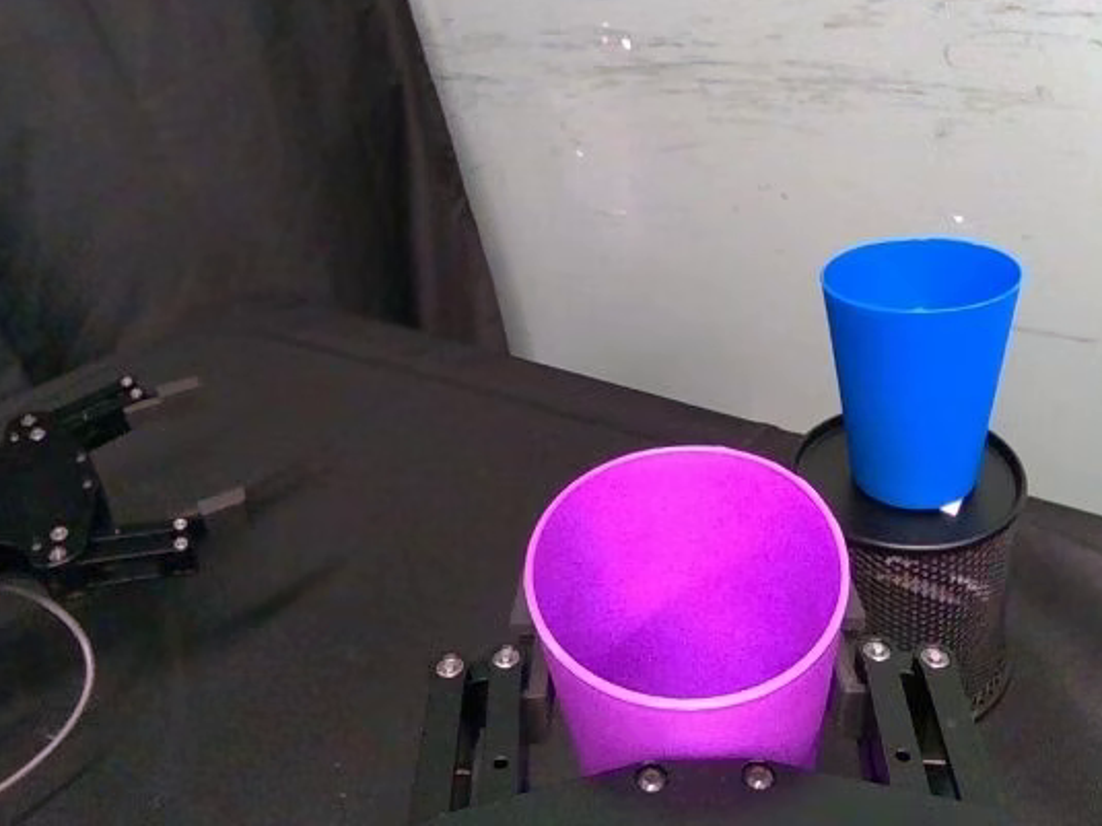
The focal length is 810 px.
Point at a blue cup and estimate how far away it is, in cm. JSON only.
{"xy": [921, 415], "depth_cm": 25.8}
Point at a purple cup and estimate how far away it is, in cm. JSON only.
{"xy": [689, 573], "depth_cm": 16.9}
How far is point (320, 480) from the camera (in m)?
0.518
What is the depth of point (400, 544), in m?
0.451
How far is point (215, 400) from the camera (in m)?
0.635
